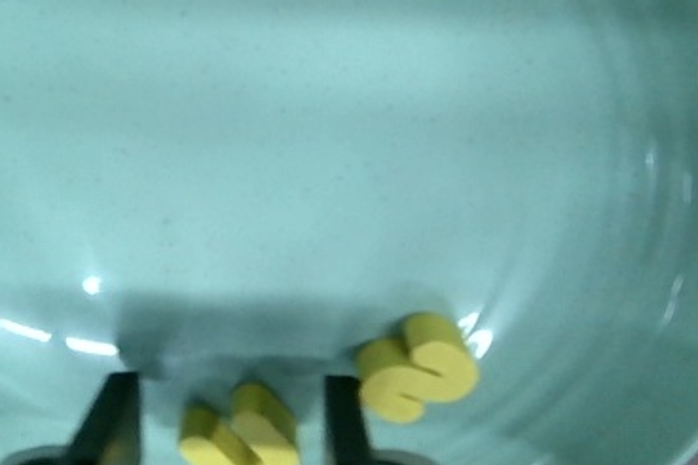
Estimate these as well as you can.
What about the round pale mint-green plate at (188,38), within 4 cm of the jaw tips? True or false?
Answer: False.
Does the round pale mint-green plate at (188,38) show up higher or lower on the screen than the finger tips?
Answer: Higher.
